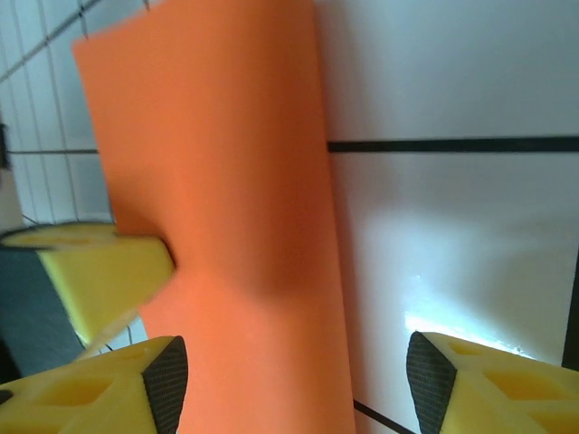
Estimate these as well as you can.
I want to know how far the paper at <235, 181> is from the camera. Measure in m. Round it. 0.11 metres, roughly.
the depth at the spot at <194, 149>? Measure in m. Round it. About 0.12 metres.
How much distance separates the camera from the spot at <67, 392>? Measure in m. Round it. Roughly 0.07 metres.
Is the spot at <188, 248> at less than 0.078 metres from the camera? No
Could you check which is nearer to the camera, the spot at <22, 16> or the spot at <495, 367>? The spot at <495, 367>.
